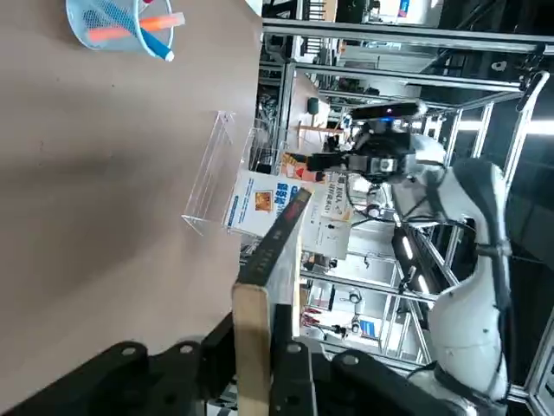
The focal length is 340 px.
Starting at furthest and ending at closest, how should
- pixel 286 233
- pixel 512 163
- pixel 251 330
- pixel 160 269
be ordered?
pixel 512 163 > pixel 160 269 > pixel 286 233 > pixel 251 330

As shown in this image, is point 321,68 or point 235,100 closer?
point 235,100

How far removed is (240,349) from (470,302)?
562mm

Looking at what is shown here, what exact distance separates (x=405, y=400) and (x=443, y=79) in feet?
5.929

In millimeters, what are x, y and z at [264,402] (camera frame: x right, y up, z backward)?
(-5, -65, -114)

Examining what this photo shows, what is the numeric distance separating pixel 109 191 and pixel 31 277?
17.2cm

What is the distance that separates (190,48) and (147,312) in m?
0.576

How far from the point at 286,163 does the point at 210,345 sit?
2.822 ft

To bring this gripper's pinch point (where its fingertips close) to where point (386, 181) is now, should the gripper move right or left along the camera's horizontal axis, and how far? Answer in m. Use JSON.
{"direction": "right", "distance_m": 0.172}

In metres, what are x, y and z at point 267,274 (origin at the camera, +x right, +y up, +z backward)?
(-0.004, -0.022, -0.119)

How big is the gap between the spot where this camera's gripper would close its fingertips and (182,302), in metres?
0.802

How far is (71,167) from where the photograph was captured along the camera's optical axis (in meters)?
0.462

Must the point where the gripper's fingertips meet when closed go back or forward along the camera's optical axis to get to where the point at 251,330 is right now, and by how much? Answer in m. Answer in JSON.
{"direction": "back", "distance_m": 0.044}

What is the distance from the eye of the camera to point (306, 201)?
23.2cm

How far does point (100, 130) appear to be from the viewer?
0.504 m

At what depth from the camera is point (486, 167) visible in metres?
0.536

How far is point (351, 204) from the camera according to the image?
3.016 feet

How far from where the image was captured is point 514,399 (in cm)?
124.2

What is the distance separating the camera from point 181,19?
0.466 m

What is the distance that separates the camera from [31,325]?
441 mm

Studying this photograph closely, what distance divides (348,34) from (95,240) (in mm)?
957

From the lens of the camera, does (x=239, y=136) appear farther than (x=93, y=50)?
Yes

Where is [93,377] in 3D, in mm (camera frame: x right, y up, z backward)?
(-52, -46, -93)

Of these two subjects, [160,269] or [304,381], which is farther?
[160,269]

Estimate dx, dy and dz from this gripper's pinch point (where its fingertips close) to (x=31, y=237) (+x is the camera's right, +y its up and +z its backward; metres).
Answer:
(-0.303, 0.020, -0.263)

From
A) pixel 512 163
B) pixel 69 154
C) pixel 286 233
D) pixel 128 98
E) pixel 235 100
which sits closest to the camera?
pixel 286 233

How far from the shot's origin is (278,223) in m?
0.178
